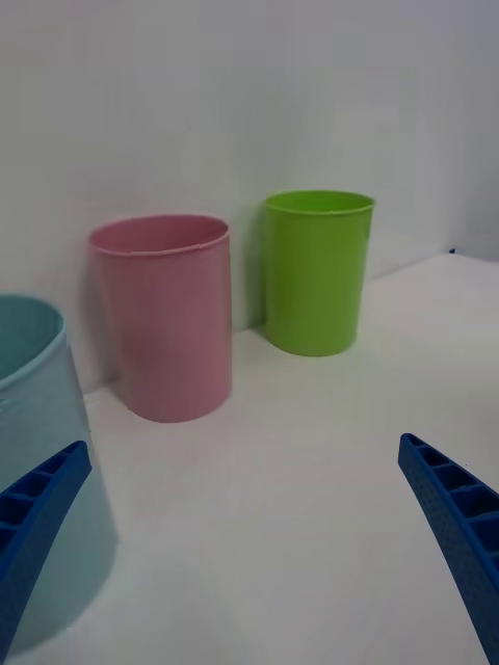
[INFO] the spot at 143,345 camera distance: 0.458m.
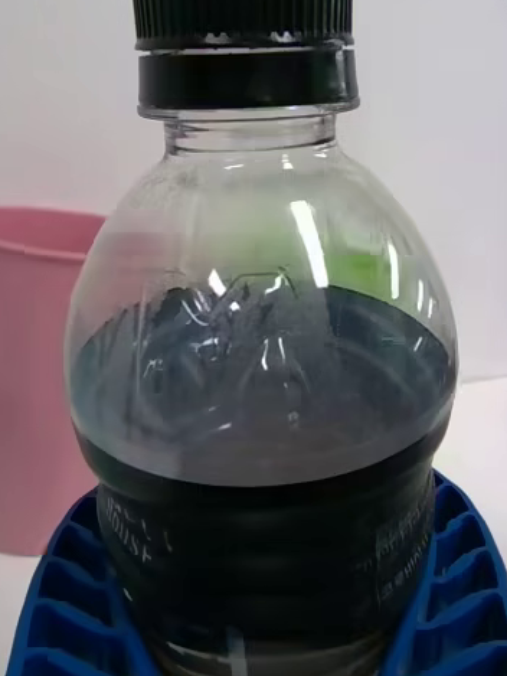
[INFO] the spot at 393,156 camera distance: 0.628m.
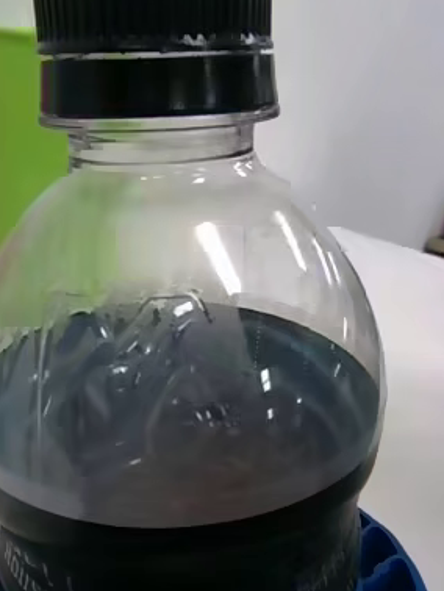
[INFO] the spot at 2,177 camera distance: 0.453m.
